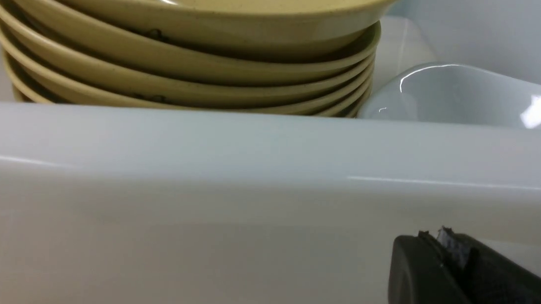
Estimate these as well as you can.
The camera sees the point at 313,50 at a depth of 18.7 cm.
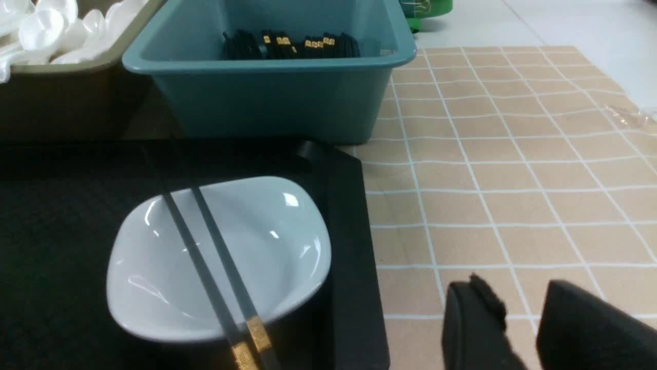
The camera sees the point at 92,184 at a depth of 38.2 cm.
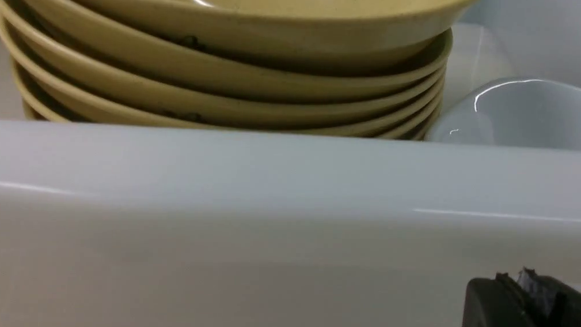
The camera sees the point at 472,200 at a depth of 10.3 cm.
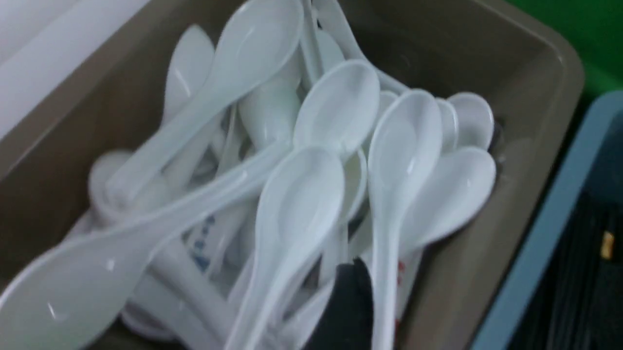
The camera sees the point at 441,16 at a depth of 29.0 cm.
